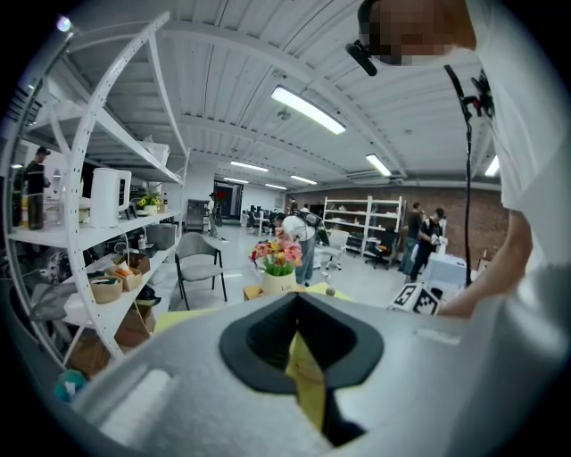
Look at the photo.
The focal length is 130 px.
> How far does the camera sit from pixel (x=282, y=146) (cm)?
304.5 cm
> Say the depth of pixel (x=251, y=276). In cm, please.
222.5 cm
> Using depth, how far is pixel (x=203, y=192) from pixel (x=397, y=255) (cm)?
717.8 cm
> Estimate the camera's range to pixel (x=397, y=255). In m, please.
3.710 m
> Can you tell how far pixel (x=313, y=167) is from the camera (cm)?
451.4 cm
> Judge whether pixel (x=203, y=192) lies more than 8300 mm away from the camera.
no
